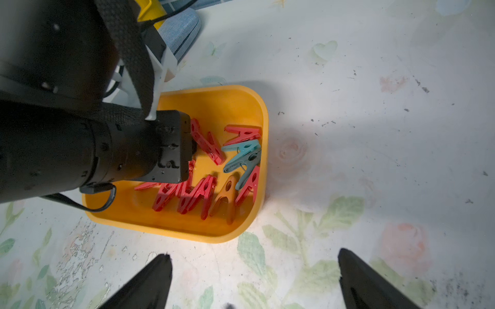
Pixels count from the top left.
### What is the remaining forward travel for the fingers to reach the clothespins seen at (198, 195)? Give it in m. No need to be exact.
0.14 m.

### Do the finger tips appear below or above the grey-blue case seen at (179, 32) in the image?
Below.

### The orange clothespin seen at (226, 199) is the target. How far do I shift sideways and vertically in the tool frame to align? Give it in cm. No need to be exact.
Left 3 cm and down 6 cm.

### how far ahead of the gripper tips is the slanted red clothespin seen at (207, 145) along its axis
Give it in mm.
166 mm.

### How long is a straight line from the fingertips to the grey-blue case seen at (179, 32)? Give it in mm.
376 mm.

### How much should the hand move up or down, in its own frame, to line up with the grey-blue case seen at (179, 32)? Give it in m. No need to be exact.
Up 0.14 m.

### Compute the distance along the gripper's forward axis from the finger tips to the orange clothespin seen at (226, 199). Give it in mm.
126 mm.

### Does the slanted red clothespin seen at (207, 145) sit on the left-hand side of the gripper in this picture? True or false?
True.

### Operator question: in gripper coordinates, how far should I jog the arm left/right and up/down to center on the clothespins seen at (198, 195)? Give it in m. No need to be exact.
Left 0.07 m and down 0.06 m.

